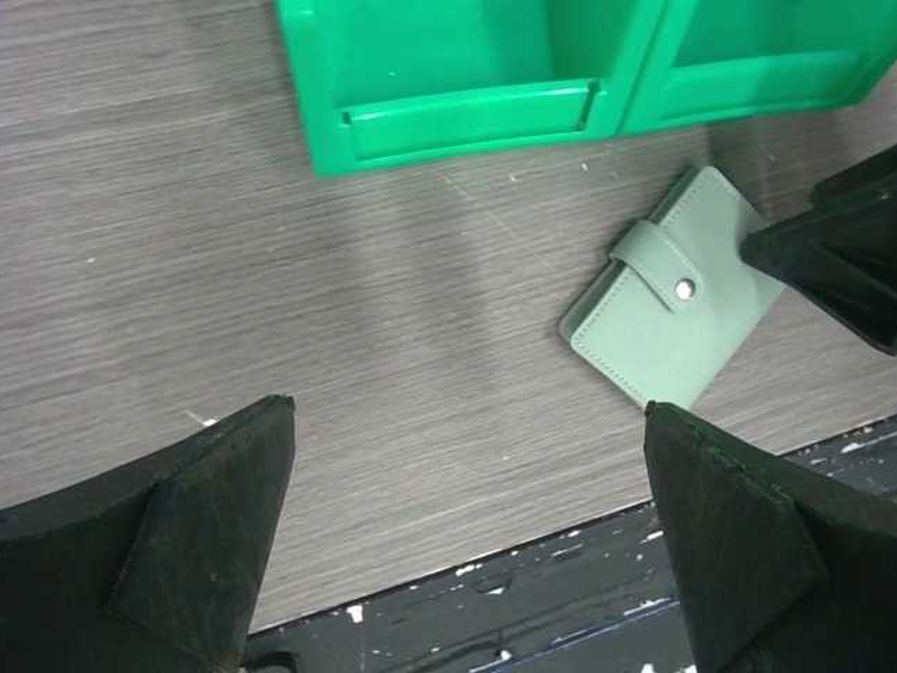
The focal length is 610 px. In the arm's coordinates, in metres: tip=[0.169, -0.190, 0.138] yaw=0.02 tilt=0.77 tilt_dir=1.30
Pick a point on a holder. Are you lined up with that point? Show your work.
Holder: pixel (676, 288)
Where the gripper would land if it went straight down: (396, 343)
Offset right in the image ≈ 0.122 m
Offset up in the image ≈ 0.024 m
Image right, in the arm's axes = (cos(yaw), sin(yaw)) = (cos(0.02), sin(0.02)) = (1.000, 0.020)
Image up, in the arm's axes = (-sin(yaw), cos(yaw)) = (-0.020, 1.000)
Move = offset right × image right + offset up × image up = 0.122 × (1.000, 0.020) + 0.024 × (-0.020, 1.000) = (0.122, 0.026) m
New position = tip + move = (0.169, -0.190) + (0.122, 0.026) = (0.291, -0.164) m
Distance to move = √(0.122² + 0.026²) = 0.125 m
Lined up (within 0.02 m)? 0.125 ≥ 0.02, so no
